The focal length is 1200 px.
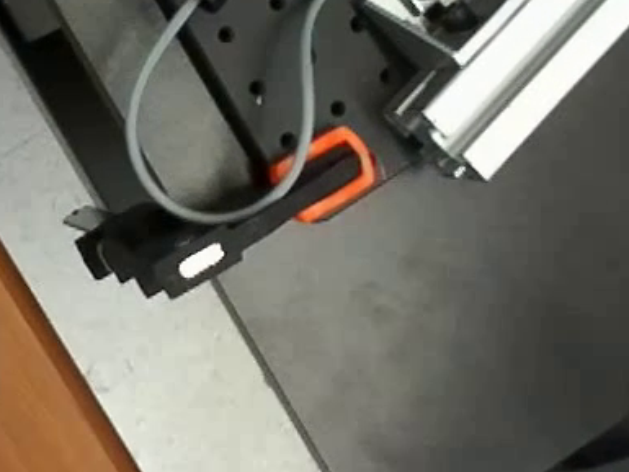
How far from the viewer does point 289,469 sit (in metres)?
1.441

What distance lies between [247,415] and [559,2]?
97.8 cm

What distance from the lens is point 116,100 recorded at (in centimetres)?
48.6

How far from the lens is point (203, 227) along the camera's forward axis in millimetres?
475

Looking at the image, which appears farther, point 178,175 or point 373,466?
point 373,466

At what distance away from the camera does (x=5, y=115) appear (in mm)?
1257

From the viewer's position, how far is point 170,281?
1.497 feet

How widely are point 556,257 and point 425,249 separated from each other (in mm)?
62

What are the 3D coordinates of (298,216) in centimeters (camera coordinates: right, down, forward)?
(-0.7, -0.8, 49.2)

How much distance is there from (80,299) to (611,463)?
0.581 metres

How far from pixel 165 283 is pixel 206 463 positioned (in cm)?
97.8

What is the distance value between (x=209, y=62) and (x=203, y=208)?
60 millimetres

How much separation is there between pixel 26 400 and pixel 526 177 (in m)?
0.244

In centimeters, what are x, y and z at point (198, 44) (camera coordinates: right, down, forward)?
(-4.7, -7.8, 48.6)

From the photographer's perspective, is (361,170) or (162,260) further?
(361,170)

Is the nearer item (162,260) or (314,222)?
(162,260)

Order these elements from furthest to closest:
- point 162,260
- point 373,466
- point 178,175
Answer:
point 373,466
point 178,175
point 162,260

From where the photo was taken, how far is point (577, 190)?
55.9 cm

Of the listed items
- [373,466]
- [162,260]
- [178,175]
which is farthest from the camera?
[373,466]

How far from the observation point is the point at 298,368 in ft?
1.711

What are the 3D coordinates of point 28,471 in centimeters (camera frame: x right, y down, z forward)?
(-10.7, 8.8, 44.0)

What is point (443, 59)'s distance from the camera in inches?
19.30

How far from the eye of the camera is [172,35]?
1.493 ft
